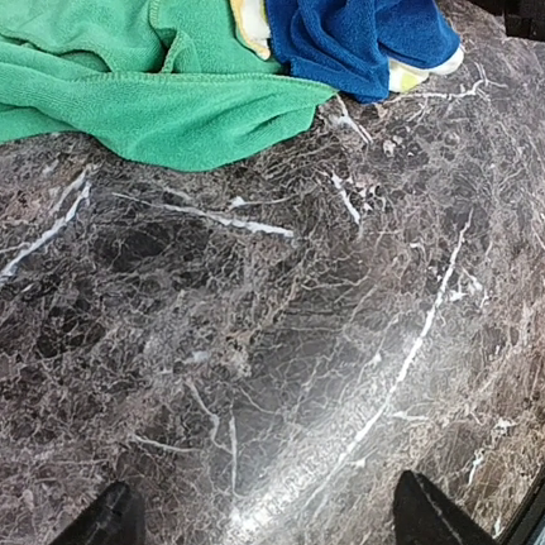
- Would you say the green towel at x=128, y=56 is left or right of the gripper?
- Left
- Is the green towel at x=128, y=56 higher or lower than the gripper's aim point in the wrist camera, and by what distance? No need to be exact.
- 11 centimetres up
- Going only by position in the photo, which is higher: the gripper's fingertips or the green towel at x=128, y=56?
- The green towel at x=128, y=56
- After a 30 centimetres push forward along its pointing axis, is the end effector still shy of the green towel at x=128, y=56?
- No
